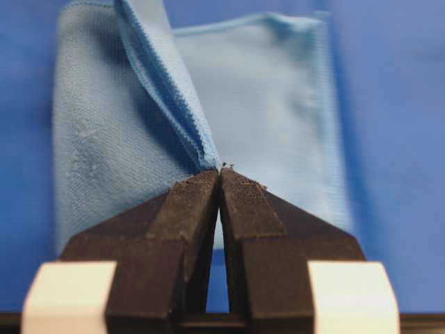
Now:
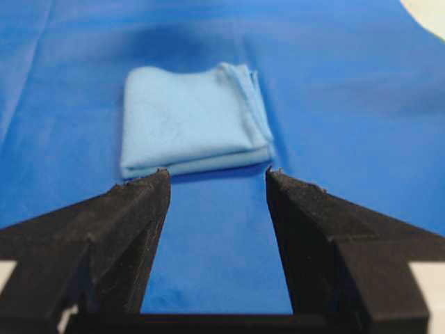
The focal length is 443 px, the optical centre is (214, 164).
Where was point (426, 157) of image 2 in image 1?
out of view
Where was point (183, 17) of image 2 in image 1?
out of view
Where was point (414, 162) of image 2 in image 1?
out of view
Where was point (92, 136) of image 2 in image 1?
[29, 162]
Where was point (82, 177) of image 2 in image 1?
[15, 260]
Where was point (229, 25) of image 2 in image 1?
out of view
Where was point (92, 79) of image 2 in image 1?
[25, 25]
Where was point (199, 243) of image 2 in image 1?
out of view
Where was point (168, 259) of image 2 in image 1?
out of view
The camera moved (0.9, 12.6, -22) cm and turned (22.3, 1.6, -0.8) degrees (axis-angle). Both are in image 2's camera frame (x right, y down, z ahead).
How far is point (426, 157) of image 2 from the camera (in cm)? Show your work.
Match in image 1: out of view, so can't triangulate
Depth ≈ 42.0 cm
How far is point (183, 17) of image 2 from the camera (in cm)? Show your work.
Match in image 1: out of view, so can't triangulate
Depth ≈ 63.2 cm
